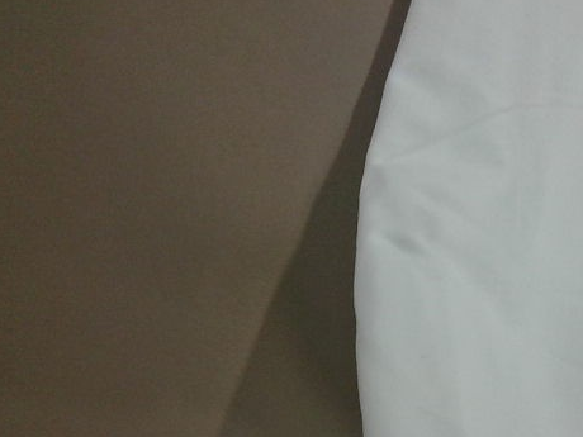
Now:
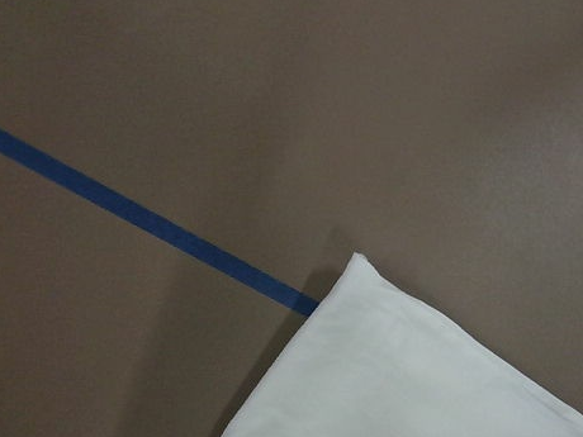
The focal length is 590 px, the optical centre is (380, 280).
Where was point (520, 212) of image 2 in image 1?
out of view
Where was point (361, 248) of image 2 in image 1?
out of view
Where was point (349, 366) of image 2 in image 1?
out of view
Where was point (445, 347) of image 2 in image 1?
out of view
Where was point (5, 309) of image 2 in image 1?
out of view
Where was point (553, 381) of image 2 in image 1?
out of view
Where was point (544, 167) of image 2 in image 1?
out of view
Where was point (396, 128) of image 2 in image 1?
out of view
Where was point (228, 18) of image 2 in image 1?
out of view
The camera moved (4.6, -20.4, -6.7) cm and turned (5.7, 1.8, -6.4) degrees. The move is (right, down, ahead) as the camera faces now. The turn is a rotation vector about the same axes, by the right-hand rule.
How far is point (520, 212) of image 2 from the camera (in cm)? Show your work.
In image 1: out of view, so can't triangulate
Depth by eye ~ 34.9 cm
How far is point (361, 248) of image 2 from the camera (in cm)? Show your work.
In image 1: out of view, so can't triangulate
Depth by eye ~ 32.1 cm
